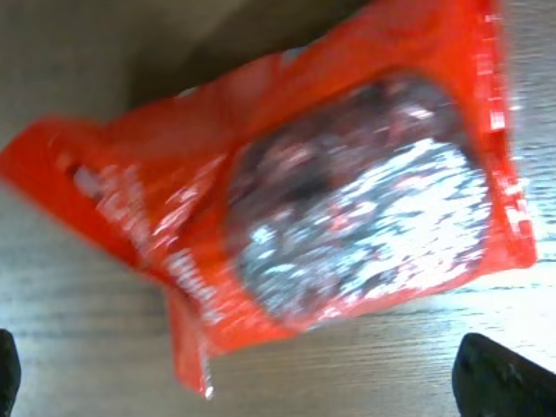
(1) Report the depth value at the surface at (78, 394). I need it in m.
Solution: 0.205
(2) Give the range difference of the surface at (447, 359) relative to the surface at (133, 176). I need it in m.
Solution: 0.070
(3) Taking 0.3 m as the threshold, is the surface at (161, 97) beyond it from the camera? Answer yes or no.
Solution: No.
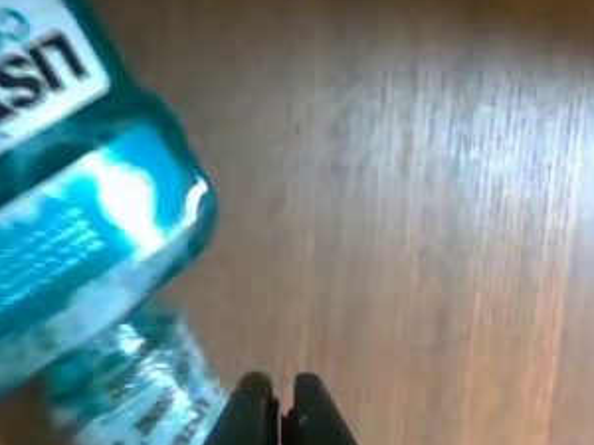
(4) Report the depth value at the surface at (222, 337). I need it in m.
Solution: 0.175
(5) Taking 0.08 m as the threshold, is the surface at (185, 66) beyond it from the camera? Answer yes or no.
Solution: Yes.
